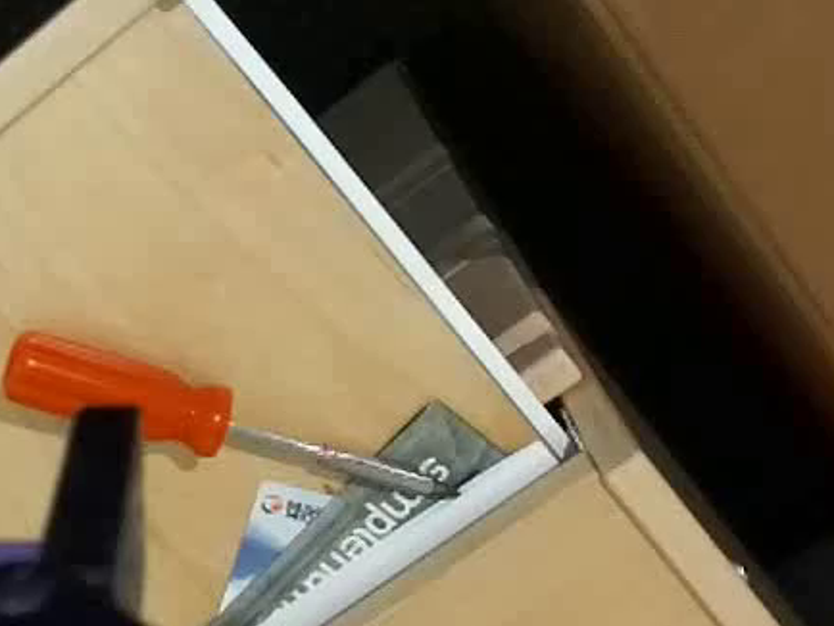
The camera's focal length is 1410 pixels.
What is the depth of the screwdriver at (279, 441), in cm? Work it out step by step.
Actual size ≈ 18.5 cm
Edges: (6, 361), (445, 490)
Apparent size = √((445 − 6)² + (490 − 361)²) = 458 px
Depth = focal length × actual size / apparent size = 1410 × 18.5 / 458 = 57.0 cm
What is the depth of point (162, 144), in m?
0.526
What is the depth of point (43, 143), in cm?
52.5
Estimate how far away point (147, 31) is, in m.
0.512
